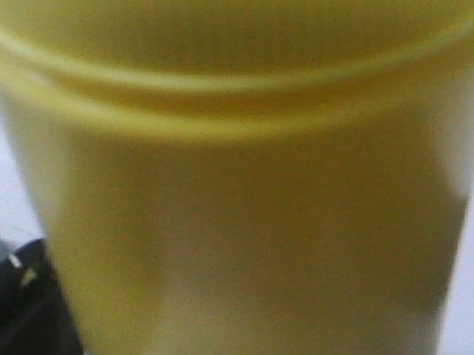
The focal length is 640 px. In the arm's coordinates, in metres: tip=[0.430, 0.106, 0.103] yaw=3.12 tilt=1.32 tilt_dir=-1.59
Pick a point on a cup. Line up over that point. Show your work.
Cup: at (238, 12)
Where the gripper would land: (286, 281)
Error right in the picture ≈ -0.004 m
Error up in the picture ≈ -0.011 m (as if seen from straight overhead; perspective puts the point's pixel above the landing spot)
Picture right, in the arm's axes = (cos(yaw), sin(yaw)) = (cos(3.12), sin(3.12)) = (-1.000, 0.022)
Picture up, in the arm's axes = (-sin(yaw), cos(yaw)) = (-0.022, -1.000)
Move = error right · picture right + error up · picture up = -0.004 · (-1.000, 0.022) + (-0.011) · (-0.022, -1.000) = (0.004, 0.011) m
Target = tip + move = (0.430, 0.106) + (0.004, 0.011) = (0.434, 0.117) m
Length of the move = √(0.004² + 0.011²) = 0.012 m
Lined up before the move (within 0.02 m)? 0.012 < 0.02, so yes
